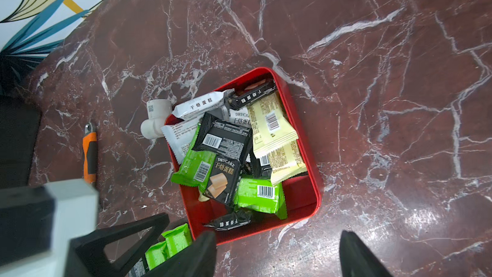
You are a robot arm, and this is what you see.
Question: Suppose a haze effect is added that grows stronger toward the bottom of the picture; which of the green packet at (260, 196) or the black barcode packet at (223, 137) looks hazier?
Answer: the green packet

Question: If you spun the picture half a turn, which of the green packet at (260, 196) or the black barcode packet at (223, 137) would sit lower in the frame?
Answer: the black barcode packet

